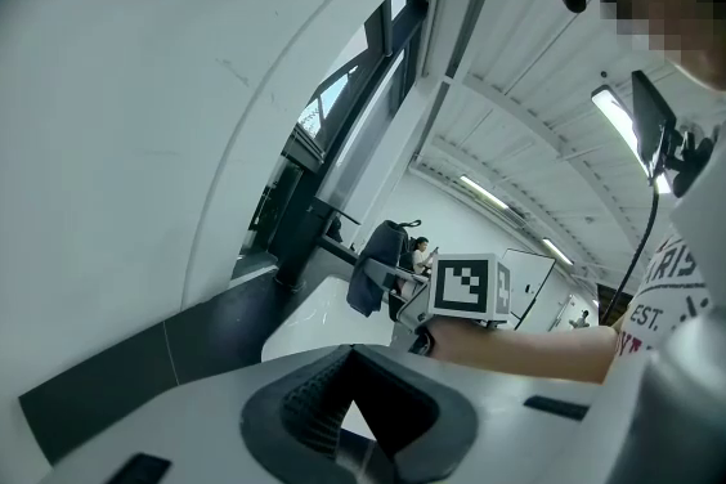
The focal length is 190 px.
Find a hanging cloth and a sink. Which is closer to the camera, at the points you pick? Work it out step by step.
Hanging cloth: at (368, 282), depth ≈ 29.5 cm
Sink: at (316, 319), depth ≈ 35.2 cm
Compare the depths: 29.5 < 35.2
Answer: hanging cloth
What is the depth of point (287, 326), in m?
0.293
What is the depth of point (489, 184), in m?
3.338
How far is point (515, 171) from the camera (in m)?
2.674
